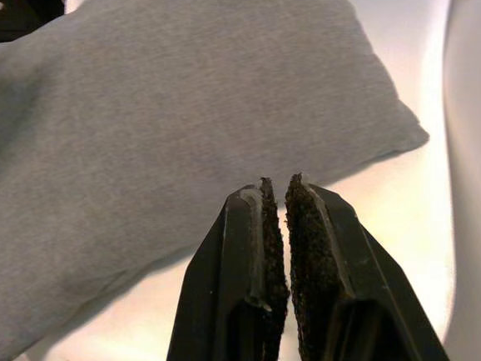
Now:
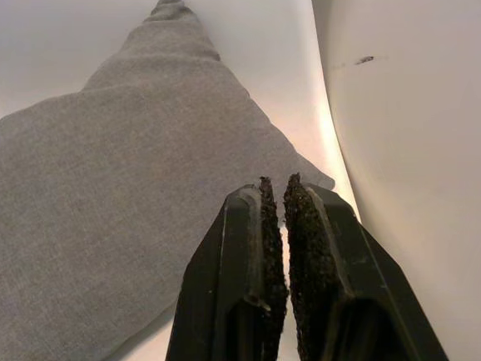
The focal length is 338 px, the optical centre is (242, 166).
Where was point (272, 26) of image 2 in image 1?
out of view
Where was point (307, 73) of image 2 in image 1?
[429, 3]
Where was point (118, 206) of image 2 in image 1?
[199, 108]
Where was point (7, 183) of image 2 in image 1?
[89, 62]
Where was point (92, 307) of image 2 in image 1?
[159, 206]
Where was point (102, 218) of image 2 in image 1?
[181, 118]
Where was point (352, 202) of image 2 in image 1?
[443, 163]
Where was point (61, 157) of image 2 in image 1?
[146, 44]
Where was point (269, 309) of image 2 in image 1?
on the gripper
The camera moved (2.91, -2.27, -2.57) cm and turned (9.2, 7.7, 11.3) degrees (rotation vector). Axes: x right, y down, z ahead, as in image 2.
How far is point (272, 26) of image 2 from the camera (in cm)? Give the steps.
Match in image 1: out of view, so can't triangulate
Estimated depth ≈ 35.0 cm
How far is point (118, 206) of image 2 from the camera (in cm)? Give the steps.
Match in image 1: (199, 108)
Lens distortion: small
Corrected for the turn = (199, 108) rotated by (-9.2, -7.7, -11.3) degrees = (147, 176)
Parallax in y = 176 − 206 = -30 px
Pixels from centre = 176 − 166 = 10 px
Depth = (focal length × move down − pixels from centre × move ahead) ÷ parallax = (338 × (-2.27) − 10 × (-2.57)) ÷ (-30) = (-767.26 − (-25.7)) ÷ (-30) = -741.56 ÷ (-30) = 24.7 cm
